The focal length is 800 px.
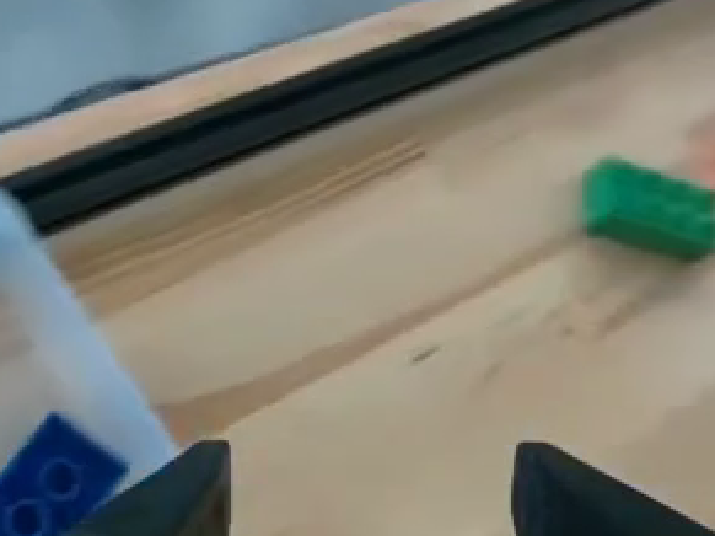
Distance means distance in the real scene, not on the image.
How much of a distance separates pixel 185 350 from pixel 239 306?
0.095 feet

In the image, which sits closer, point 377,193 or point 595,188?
point 377,193

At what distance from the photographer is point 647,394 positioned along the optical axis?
0.37 meters

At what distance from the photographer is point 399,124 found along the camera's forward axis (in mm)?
378

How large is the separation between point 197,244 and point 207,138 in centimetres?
4.3

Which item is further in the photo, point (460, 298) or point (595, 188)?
point (595, 188)

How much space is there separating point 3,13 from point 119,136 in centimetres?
119.8

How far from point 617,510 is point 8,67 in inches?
55.12

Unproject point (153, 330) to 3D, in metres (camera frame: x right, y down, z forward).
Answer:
(-0.078, 0.024, 0.300)

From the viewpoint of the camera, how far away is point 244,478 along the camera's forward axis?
0.29 metres

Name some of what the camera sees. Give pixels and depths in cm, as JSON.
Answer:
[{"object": "black frame rail", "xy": [332, 77], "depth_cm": 35.8}]

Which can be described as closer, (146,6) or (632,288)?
(632,288)

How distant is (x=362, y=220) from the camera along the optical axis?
1.153ft

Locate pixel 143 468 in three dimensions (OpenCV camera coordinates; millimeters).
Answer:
(-72, 67, 258)

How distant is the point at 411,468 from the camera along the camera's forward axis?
317mm

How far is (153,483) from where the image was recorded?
0.09 m

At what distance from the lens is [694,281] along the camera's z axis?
406 millimetres

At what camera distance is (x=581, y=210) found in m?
0.40
